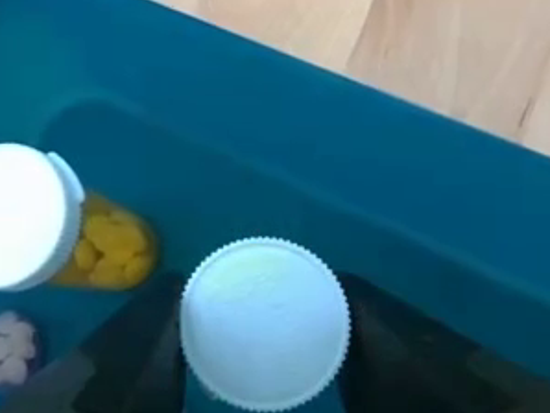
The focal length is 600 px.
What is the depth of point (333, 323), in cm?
9.0
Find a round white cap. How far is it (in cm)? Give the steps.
Pixel: (264, 305)
Edge pixels: (265, 238), (265, 412)
Apparent span = 412 - 238 = 174 px
Real span: about 2.6 cm
Distance from the camera = focal length * real span / apparent span = 600 * 2.6 / 174 = 9.0 cm
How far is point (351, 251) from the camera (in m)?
0.150
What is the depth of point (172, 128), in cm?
16.6
